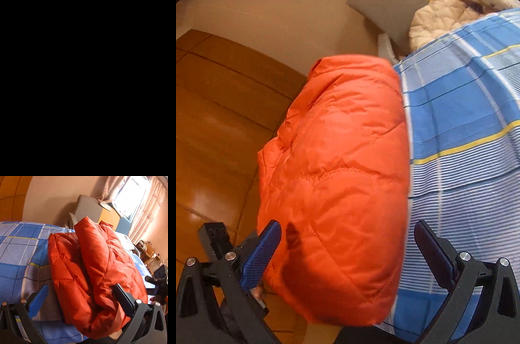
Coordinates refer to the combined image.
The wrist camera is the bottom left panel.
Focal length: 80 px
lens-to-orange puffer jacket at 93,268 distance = 0.12 m.
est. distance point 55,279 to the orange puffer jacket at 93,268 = 0.06 m.
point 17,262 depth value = 0.19 m.
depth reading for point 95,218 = 1.09 m.
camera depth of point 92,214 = 1.04 m.
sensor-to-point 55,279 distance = 0.12 m.
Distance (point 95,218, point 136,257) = 0.80 m.
